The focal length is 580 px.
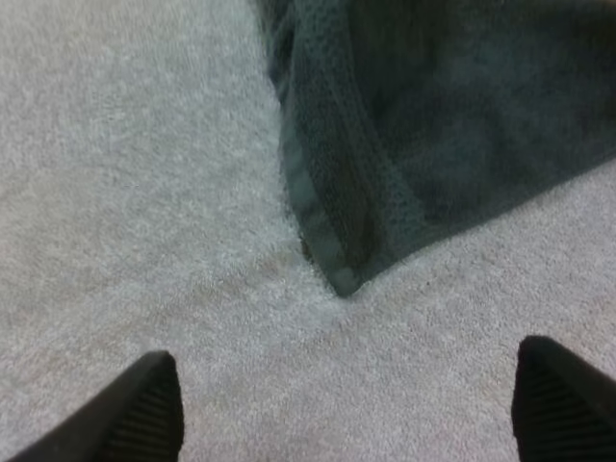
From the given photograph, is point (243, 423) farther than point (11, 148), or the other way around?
point (11, 148)

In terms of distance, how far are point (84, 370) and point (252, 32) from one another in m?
0.215

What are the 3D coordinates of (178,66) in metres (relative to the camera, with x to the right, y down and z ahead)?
(-0.083, -0.102, 0.345)

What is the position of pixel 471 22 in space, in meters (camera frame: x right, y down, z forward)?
(0.090, -0.130, 0.351)

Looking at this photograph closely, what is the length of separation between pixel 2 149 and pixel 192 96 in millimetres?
105

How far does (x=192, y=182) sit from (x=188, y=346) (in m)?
0.089

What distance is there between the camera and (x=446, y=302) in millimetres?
303

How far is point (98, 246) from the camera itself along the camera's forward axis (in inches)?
11.86

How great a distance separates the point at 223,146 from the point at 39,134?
0.099 m

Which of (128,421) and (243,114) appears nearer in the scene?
(128,421)

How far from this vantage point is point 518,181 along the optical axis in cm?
33.0

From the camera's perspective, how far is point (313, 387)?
283mm

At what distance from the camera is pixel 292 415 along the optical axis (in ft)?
0.910

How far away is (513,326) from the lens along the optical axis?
301mm

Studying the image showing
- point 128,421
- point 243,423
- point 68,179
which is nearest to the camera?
point 128,421

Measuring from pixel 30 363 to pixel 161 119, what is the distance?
0.145m

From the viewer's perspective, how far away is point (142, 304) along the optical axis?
29.2cm

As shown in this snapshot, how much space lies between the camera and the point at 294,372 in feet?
0.933

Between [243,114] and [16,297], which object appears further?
[243,114]

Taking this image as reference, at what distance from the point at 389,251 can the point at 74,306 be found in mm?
160

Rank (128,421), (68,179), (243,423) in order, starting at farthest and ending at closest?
1. (68,179)
2. (243,423)
3. (128,421)

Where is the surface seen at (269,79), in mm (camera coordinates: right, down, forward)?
(-30, -95, 345)

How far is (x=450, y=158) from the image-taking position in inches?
13.05
